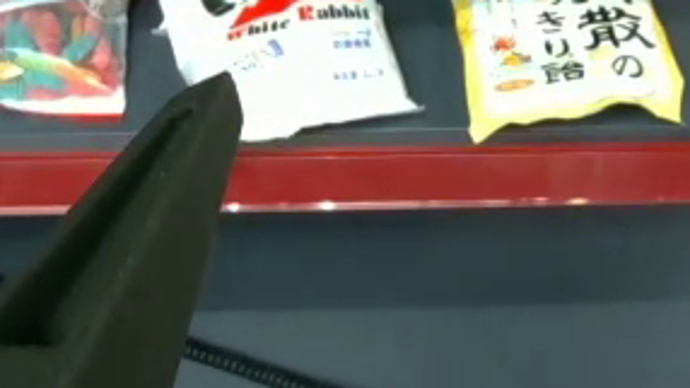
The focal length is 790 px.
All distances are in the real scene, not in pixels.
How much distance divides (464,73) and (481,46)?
0.020 m

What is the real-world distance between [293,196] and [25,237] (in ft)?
1.926

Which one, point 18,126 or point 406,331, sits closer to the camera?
point 18,126

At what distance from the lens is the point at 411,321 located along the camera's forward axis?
79.7cm

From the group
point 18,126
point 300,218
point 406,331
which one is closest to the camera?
point 18,126

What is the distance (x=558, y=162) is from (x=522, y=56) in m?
0.066

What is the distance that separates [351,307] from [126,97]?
0.393 metres

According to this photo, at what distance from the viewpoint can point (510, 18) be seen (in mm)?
462

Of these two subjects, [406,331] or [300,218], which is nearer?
[406,331]

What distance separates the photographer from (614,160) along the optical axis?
435 millimetres

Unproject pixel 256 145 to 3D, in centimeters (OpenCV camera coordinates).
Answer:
(-4.5, -2.7, 44.8)

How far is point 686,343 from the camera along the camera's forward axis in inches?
28.72

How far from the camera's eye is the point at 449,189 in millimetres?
453

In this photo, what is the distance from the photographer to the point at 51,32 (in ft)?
1.636

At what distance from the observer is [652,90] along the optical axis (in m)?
0.426

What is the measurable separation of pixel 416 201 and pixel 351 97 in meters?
0.071

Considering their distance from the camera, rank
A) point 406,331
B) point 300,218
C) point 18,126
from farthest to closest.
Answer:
point 300,218 > point 406,331 > point 18,126

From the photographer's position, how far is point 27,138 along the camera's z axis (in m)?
0.484

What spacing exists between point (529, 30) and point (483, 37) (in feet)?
0.091

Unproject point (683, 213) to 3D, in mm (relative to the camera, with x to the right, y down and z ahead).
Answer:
(369, 23, 811)

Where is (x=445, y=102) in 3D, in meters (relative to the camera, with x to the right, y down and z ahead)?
(0.060, -0.053, 0.457)

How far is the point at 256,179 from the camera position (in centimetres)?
46.0
